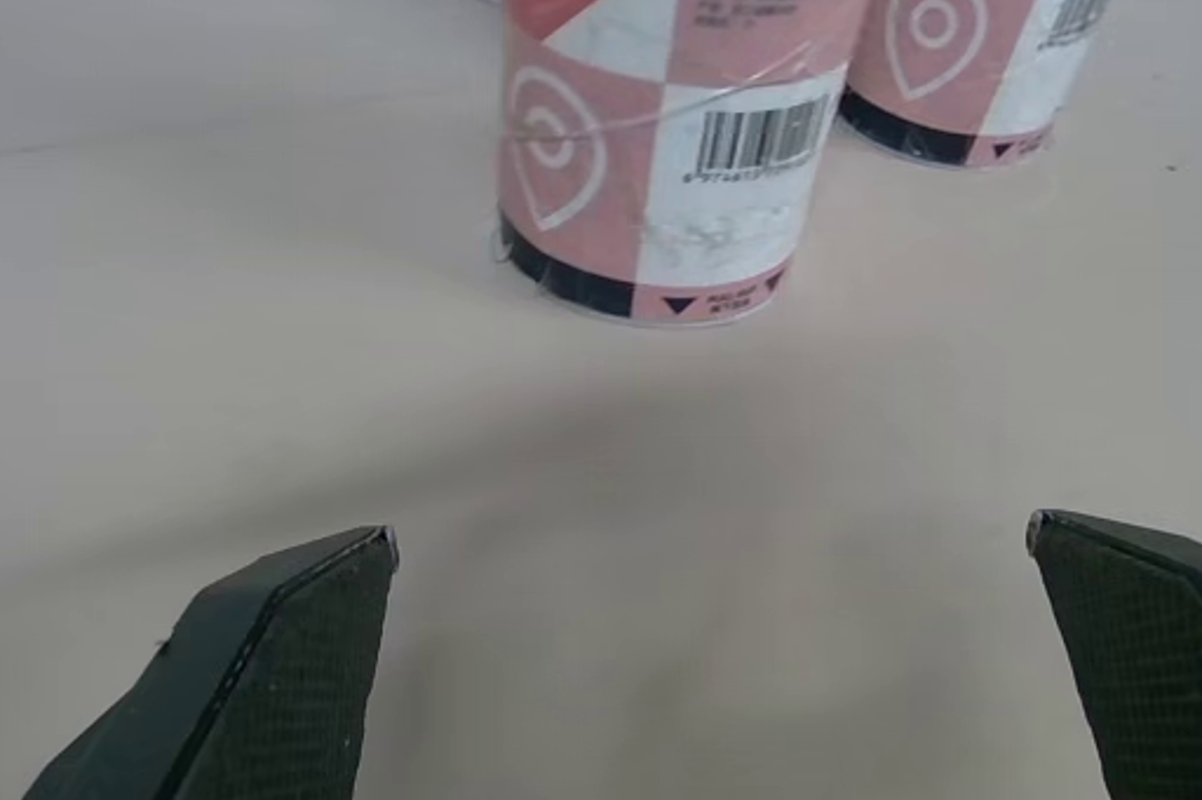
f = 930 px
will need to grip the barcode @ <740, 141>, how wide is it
Probably around 1.1cm.
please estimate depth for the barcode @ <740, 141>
About 15.5cm.
